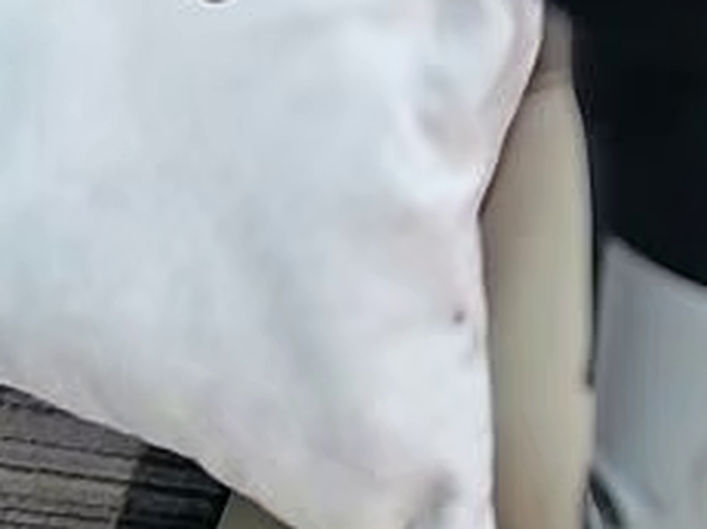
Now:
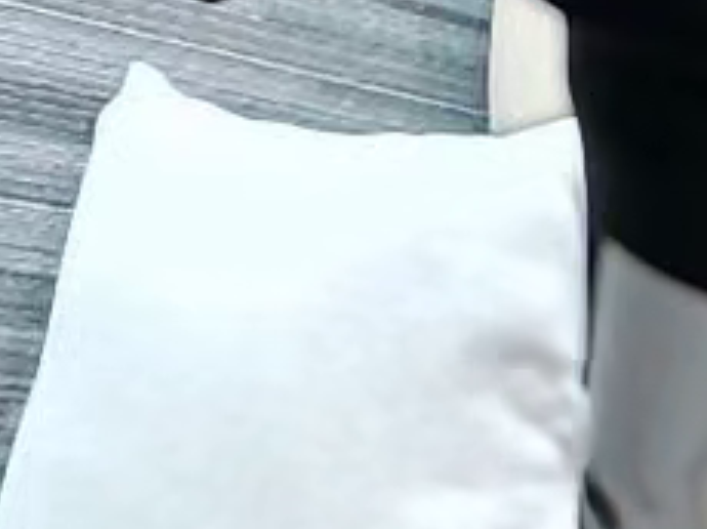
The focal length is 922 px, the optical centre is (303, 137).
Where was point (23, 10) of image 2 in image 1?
out of view
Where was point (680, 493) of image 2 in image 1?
on the gripper
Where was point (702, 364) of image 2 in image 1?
on the gripper
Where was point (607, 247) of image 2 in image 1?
on the gripper
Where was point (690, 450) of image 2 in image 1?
on the gripper
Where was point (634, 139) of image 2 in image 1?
on the gripper
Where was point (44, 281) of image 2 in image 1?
out of view
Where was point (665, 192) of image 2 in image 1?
on the gripper
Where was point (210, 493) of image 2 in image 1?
out of view
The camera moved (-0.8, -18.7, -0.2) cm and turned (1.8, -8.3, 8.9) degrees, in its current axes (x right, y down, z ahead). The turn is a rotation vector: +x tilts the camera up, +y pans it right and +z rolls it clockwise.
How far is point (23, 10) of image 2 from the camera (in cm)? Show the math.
Same point in image 1: out of view, so can't triangulate
Depth ≈ 58.8 cm
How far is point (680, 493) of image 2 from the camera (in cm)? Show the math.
Same point in image 1: it moves with the camera, so can't triangulate
Depth ≈ 7.2 cm
